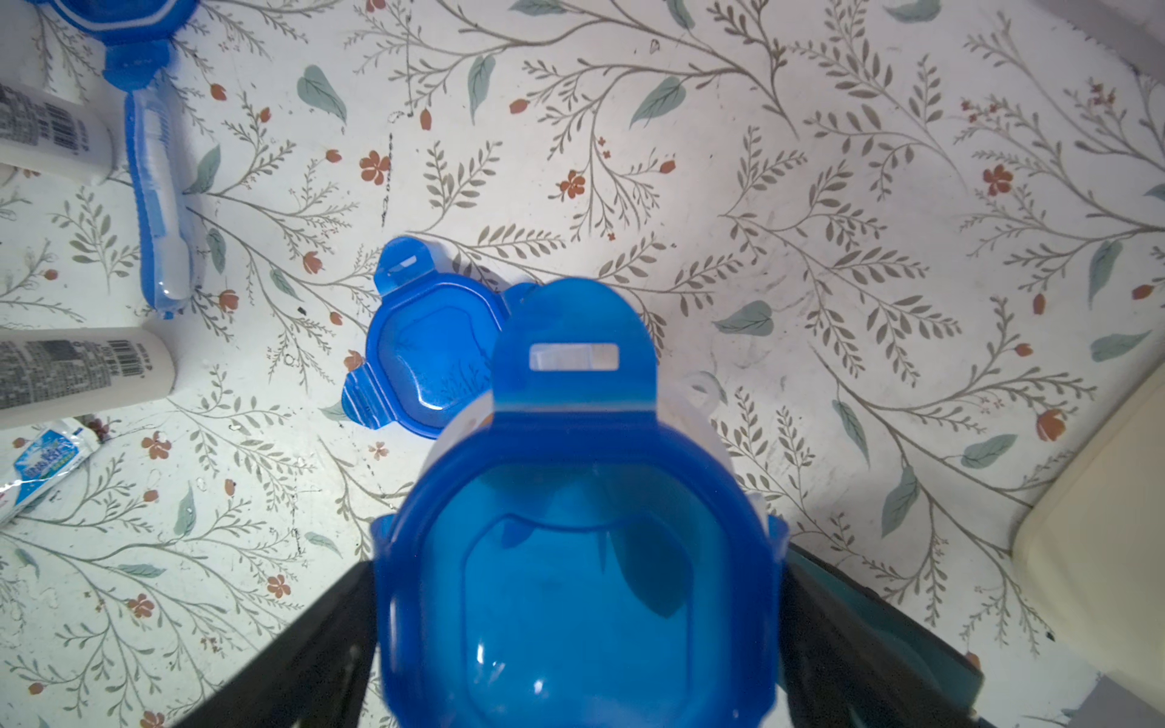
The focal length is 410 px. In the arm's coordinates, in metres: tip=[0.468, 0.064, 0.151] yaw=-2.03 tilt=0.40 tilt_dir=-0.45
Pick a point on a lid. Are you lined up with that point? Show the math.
Lid: pixel (438, 320)
Where the gripper would land: (581, 436)
Offset right in the image ≈ -0.078 m
Offset up in the image ≈ 0.062 m
Image right, in the arm's axes = (cos(yaw), sin(yaw)) = (cos(-2.03), sin(-2.03)) = (-0.443, -0.896)
Image up, in the arm's axes = (-sin(yaw), cos(yaw)) = (0.896, -0.443)
Move = offset right × image right + offset up × image up = -0.078 × (-0.443, -0.896) + 0.062 × (0.896, -0.443) = (0.090, 0.042) m
New position = tip + move = (0.468, 0.064) + (0.090, 0.042) = (0.558, 0.106) m
Length of the move = √(0.090² + 0.042²) = 0.099 m
Lined up (within 0.02 m)? 0.099 ≥ 0.02, so no
